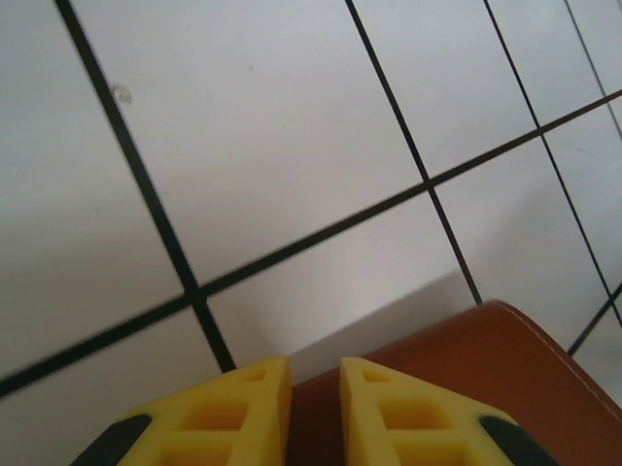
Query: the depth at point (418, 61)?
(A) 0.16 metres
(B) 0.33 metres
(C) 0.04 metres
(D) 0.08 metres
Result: (A)
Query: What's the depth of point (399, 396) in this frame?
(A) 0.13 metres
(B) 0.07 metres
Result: (B)
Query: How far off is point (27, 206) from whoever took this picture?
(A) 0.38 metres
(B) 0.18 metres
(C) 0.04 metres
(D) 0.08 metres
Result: (D)
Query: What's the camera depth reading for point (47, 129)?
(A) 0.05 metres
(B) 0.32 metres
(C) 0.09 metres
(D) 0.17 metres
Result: (C)
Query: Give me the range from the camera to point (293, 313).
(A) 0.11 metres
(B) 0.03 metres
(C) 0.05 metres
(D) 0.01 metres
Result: (A)
